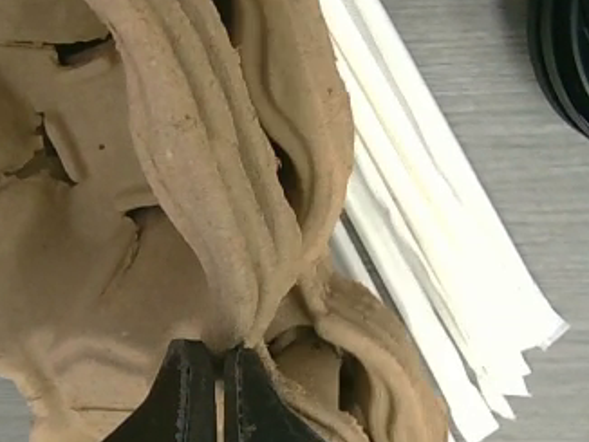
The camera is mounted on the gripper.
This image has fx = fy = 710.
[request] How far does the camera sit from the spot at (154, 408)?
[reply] 101 mm
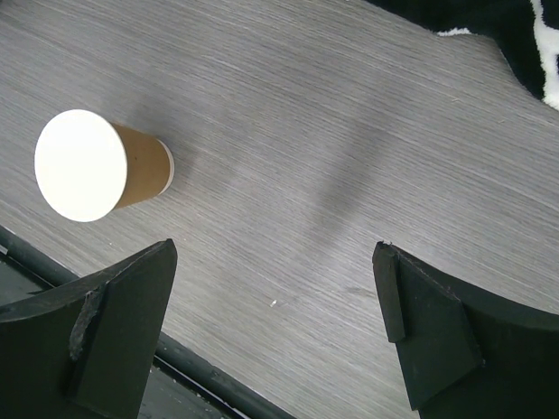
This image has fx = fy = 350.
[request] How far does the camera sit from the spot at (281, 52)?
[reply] 318 mm
